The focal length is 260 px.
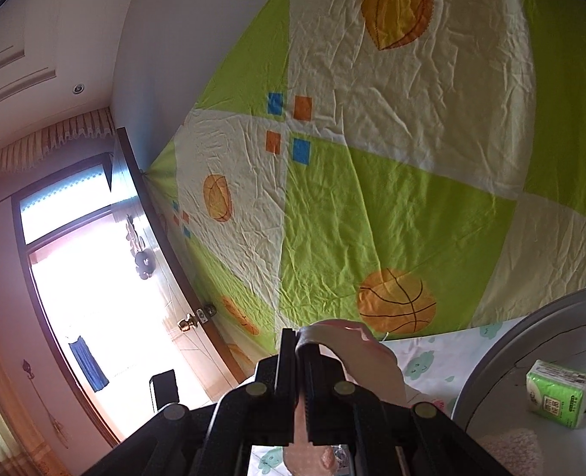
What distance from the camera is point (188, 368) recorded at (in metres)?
1.429

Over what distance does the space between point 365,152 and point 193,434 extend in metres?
0.365

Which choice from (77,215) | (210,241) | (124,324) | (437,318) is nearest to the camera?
(437,318)

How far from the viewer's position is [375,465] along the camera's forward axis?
4.1cm

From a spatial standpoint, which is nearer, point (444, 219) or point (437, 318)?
point (444, 219)

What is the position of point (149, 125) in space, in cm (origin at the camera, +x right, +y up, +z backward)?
(-57.3, 47.1, -88.0)

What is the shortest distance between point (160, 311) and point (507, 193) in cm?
157.8

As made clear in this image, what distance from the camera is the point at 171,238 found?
99.7 centimetres

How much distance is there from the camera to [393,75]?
277mm

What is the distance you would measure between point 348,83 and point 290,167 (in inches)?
7.05

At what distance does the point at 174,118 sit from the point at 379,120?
66.1 centimetres

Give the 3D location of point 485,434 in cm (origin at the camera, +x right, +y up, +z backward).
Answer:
(18.7, -18.0, -14.6)

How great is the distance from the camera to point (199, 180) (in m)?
0.673

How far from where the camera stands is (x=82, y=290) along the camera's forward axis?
1508 mm

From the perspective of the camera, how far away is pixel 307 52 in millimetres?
340

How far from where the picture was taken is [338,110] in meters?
0.350

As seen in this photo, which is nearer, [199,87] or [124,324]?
[199,87]
